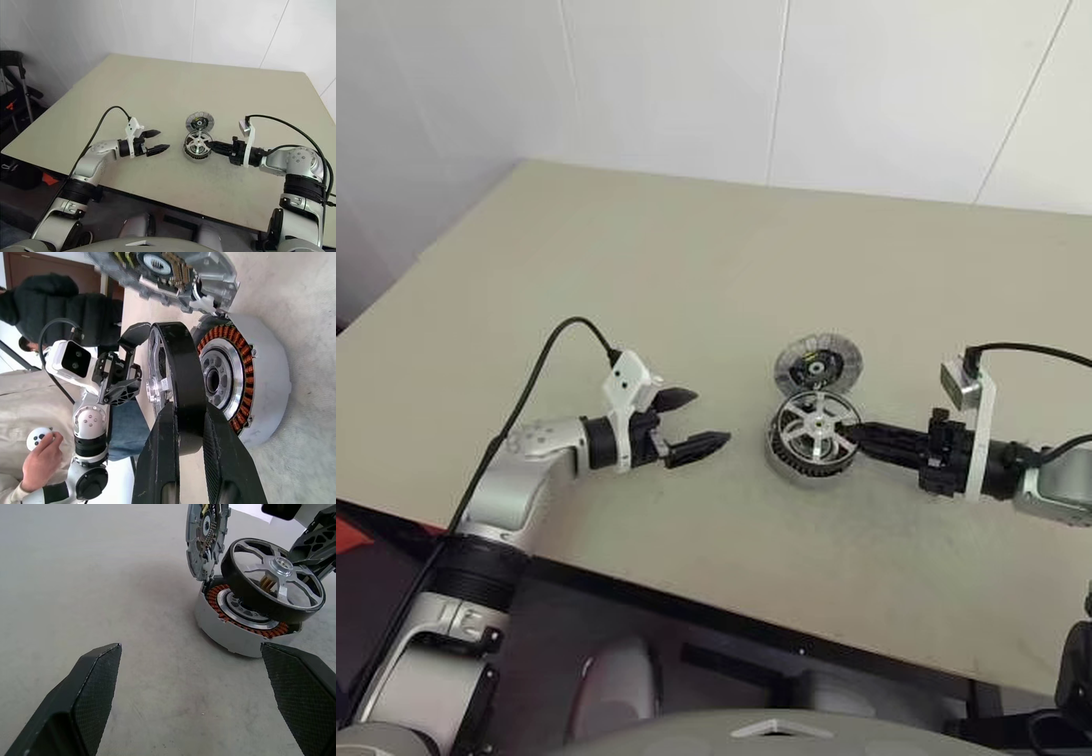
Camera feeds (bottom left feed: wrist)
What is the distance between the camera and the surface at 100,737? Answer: 76 mm.
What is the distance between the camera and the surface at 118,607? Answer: 178 mm.
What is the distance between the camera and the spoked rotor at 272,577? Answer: 140 mm.
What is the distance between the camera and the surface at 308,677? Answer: 67 mm.
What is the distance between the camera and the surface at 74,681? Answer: 63 mm.
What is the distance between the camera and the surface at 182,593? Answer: 209 mm.
